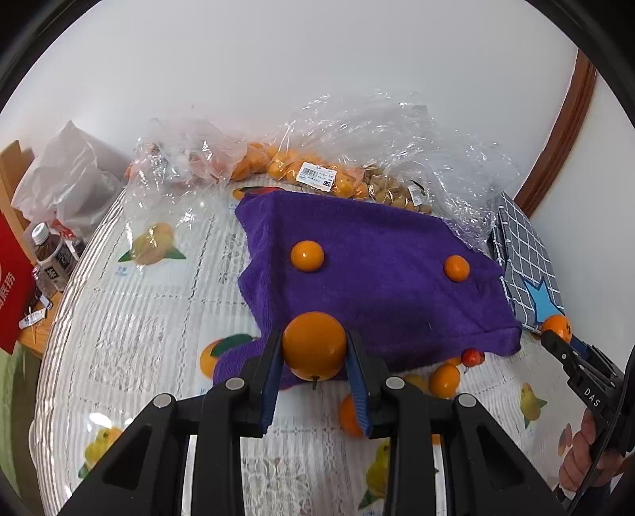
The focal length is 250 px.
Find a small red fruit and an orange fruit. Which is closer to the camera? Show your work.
Small red fruit: at (472, 357), depth ≈ 22.6 cm
Orange fruit: at (314, 339), depth ≈ 10.6 cm
Compare the depths: 10.6 < 22.6
Closer to the camera: orange fruit
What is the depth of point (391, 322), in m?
0.249
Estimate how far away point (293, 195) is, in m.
0.295
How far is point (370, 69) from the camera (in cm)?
31.0
